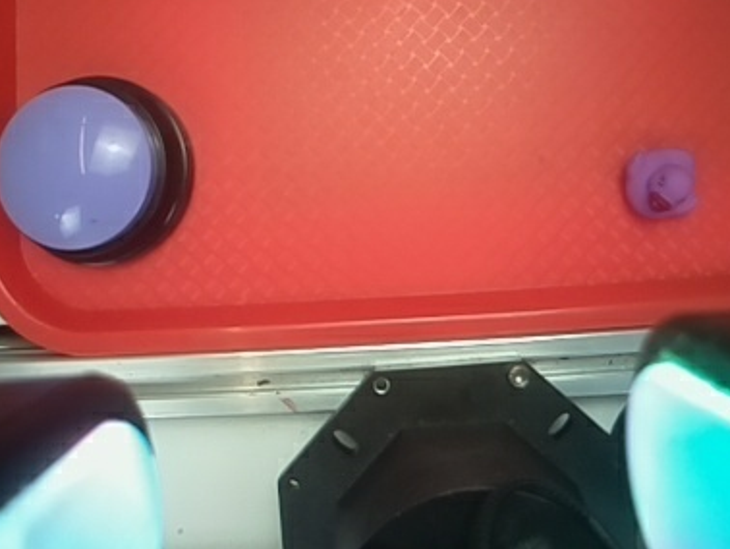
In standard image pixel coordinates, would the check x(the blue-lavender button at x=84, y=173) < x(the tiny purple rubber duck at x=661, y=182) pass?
yes
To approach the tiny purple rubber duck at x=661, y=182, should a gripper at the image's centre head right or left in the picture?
right
